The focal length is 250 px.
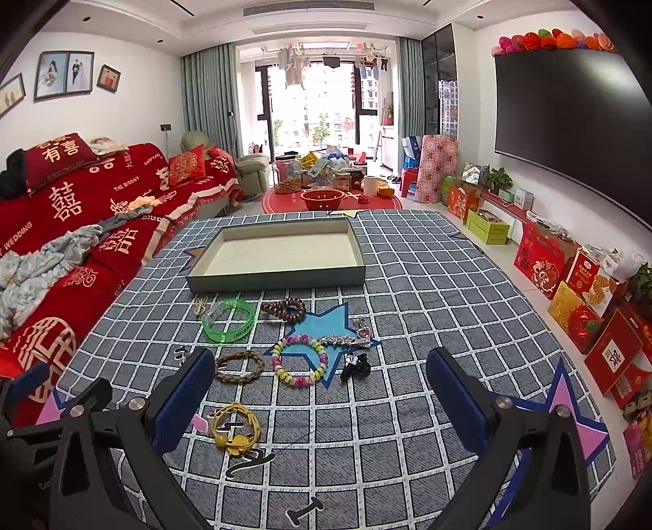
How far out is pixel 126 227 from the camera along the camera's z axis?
3.353 ft

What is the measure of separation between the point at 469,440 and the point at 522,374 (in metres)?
0.262

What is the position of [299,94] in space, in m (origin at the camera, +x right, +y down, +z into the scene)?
(-0.366, -3.399, 3.726)

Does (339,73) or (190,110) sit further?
(339,73)

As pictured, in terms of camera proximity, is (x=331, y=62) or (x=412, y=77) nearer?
(x=412, y=77)

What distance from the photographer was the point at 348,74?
3504 mm

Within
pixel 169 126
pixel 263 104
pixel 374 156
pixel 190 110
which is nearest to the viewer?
pixel 169 126

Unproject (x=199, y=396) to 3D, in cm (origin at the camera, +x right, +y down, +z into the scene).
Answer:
(-4.8, 4.7, 8.4)

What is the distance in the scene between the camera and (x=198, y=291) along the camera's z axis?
0.386 metres

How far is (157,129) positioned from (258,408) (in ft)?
10.584

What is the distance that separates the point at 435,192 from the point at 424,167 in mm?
299

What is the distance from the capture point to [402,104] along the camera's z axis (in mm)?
2739

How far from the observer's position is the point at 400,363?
26.3 cm

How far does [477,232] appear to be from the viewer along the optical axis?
1781 mm

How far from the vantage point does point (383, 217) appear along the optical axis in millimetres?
639

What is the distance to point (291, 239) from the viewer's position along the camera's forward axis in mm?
534

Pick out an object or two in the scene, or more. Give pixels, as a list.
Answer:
- yellow cord bracelet [236, 428]

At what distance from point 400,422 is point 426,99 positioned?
3.827 metres
